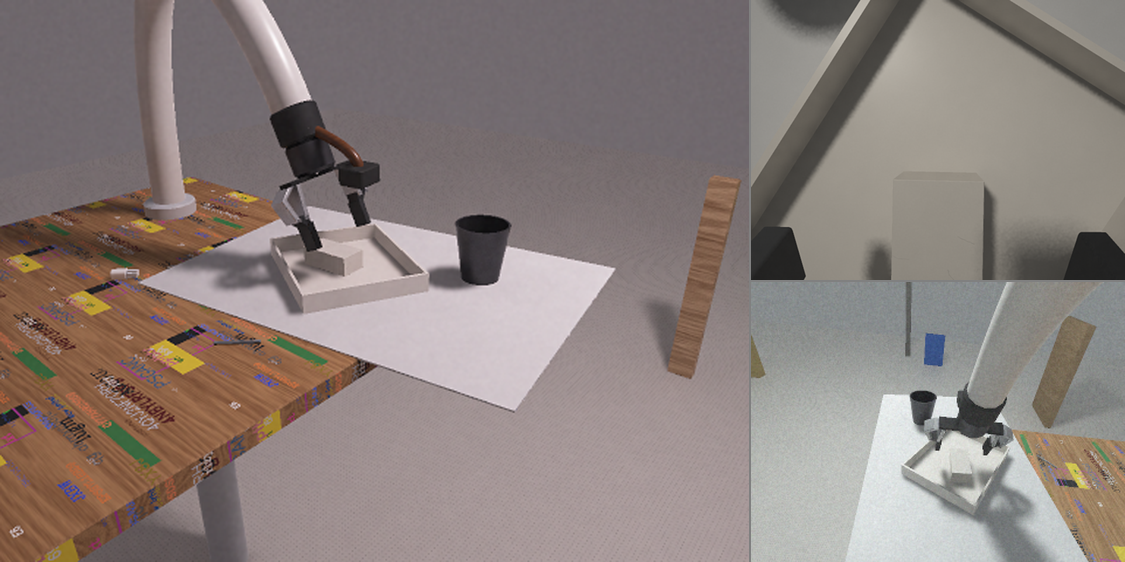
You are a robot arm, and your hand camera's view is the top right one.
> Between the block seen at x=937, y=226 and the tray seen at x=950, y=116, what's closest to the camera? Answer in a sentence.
Of the block seen at x=937, y=226 and the tray seen at x=950, y=116, the lower depth value goes to the block.
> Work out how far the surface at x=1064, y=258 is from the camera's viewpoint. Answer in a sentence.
Judging by eye, the surface at x=1064, y=258 is 12.6 centimeters from the camera.
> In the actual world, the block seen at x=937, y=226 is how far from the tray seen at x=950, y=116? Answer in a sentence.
Taking depth into account, the block seen at x=937, y=226 and the tray seen at x=950, y=116 are 5.8 centimeters apart.
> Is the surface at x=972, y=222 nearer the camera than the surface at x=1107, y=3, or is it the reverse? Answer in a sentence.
Comparing the surface at x=972, y=222 with the surface at x=1107, y=3, the nearer to the camera is the surface at x=972, y=222.
